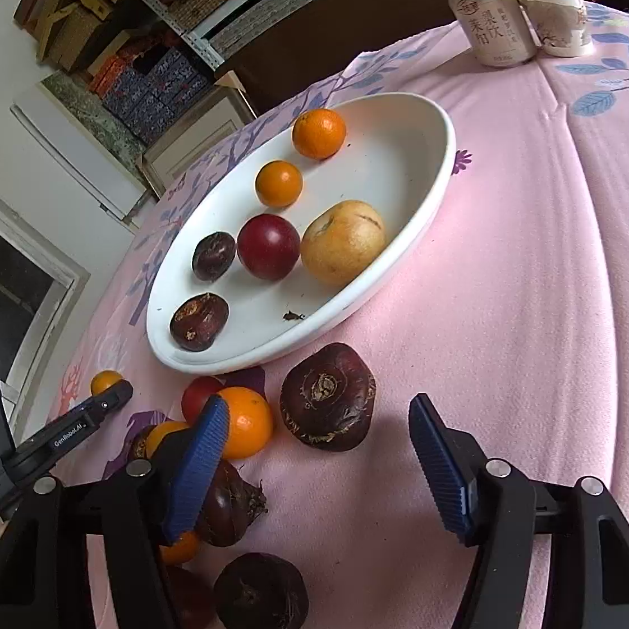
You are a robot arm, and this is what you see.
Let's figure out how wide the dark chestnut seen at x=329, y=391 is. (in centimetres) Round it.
Around 4 cm.
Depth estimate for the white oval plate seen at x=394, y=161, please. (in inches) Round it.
Around 9 in.
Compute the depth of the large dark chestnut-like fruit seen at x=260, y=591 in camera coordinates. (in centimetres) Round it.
Around 10 cm.
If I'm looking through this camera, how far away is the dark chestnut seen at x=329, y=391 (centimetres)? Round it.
Around 13 cm.
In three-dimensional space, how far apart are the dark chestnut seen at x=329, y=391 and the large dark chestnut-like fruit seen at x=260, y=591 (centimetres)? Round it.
Around 9 cm.
